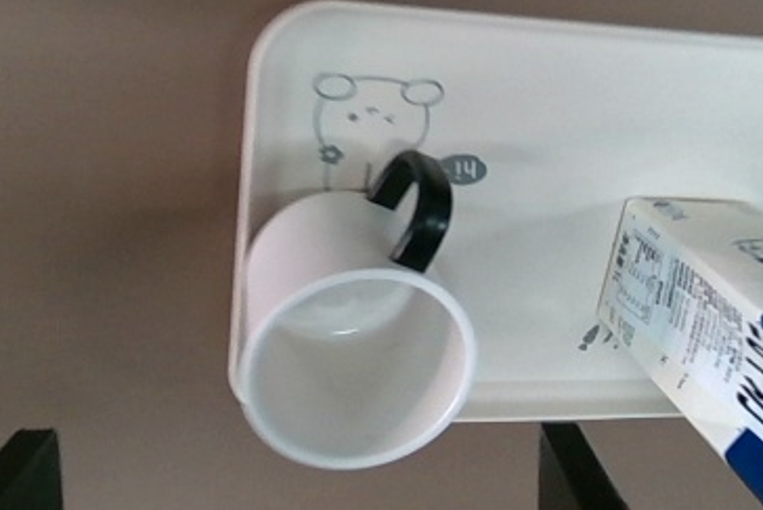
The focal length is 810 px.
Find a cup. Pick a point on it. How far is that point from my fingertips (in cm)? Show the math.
Where the fingertips would meet: at (305, 444), depth ~ 16.4 cm
Cup: at (357, 359), depth ~ 41.0 cm
Forward = object depth - fingertip depth = 41.0 - 16.4 = 24.6 cm
Right of the fingertips ~ 1.1 cm
Down from the fingertips ~ 5.0 cm
Total distance = sqrt(forward**2 + right**2 + down**2) = sqrt(24.6**2 + 1.1**2 + 5.0**2) = 25.1 cm
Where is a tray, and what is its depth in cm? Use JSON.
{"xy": [552, 122], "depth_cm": 39.1}
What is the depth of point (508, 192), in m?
0.401
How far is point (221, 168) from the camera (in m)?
0.373
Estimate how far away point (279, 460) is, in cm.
43.9
